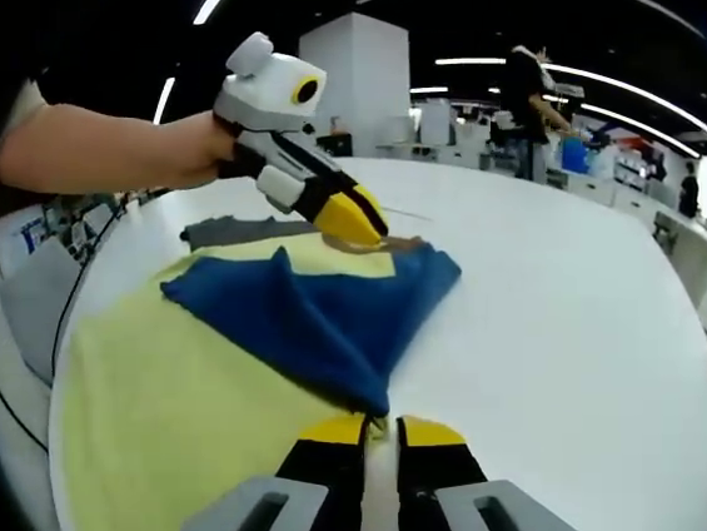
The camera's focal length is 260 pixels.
Estimate depth: the blue garment seen at (324, 309). Answer in cm. Digits only. 19.3
Report the depth difference of the grey sleeve seen at (230, 229) with respect to the round white table seen at (561, 322). Answer in cm. Digits only. 25.2
Please compute the straight-line distance between pixel (437, 125) and the pale yellow template seen at (173, 385). Answer in cm. Digits only. 255.4
What is the distance between pixel (486, 134) and the round white table seen at (561, 322), measured point to point? Answer in cm. Digits only. 230.6
